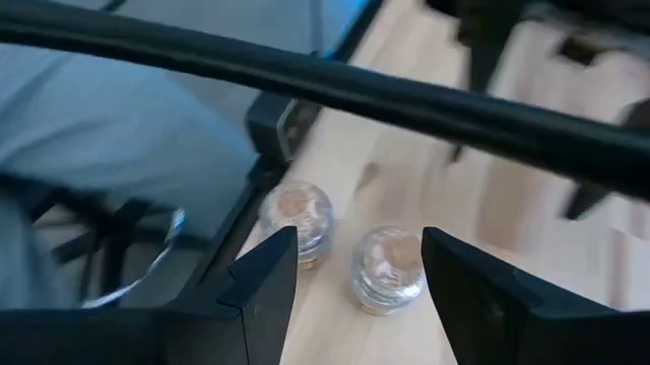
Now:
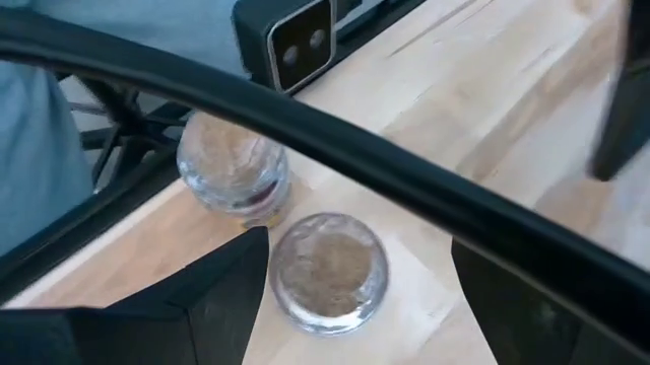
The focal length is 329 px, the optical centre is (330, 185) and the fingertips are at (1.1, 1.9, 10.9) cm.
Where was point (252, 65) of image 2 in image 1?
[265, 148]
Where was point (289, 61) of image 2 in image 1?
[292, 135]
